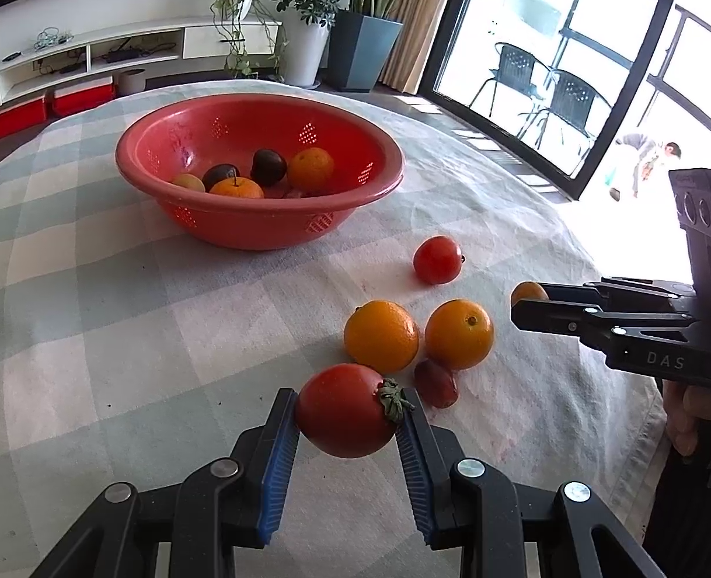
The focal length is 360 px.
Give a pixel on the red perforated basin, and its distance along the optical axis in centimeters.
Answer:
[255, 229], 18.8 centimeters

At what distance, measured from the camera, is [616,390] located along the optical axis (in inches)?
8.44

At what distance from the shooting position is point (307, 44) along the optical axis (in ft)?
5.622

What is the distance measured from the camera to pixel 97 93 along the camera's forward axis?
4.304 feet

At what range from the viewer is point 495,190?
39.2 centimetres

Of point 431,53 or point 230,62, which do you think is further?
point 431,53

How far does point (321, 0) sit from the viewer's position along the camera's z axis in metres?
1.557

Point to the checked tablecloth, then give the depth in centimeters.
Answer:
(66, 296), 16.1 centimeters

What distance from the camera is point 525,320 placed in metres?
0.194

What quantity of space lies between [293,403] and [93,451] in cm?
10.1

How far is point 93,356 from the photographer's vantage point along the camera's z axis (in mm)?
145

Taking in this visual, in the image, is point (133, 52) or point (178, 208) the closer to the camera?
point (178, 208)

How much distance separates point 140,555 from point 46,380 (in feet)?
0.438

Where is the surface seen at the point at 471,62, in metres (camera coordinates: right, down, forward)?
(0.896, -1.753, 2.278)

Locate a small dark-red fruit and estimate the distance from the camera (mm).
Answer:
(435,384), 173 mm

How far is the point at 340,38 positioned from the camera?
6.112 feet

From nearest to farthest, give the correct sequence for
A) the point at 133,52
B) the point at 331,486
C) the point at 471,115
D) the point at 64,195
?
the point at 331,486, the point at 64,195, the point at 133,52, the point at 471,115

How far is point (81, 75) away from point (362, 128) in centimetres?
183.8

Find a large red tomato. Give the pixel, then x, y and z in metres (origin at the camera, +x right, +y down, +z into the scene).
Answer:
[346,410], at (-0.003, 0.035, 0.099)

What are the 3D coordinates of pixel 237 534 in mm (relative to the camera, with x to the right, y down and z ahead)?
(-25, 51, 60)

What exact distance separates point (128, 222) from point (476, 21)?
293.5 centimetres
